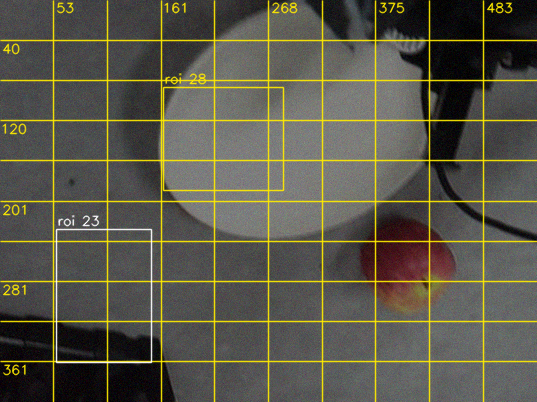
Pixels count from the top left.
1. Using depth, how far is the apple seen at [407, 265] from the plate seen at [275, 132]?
5.9 inches
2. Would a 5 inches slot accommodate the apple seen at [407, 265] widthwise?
yes
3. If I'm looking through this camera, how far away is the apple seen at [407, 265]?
19.1 inches
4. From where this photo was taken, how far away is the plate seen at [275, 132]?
17.3 inches
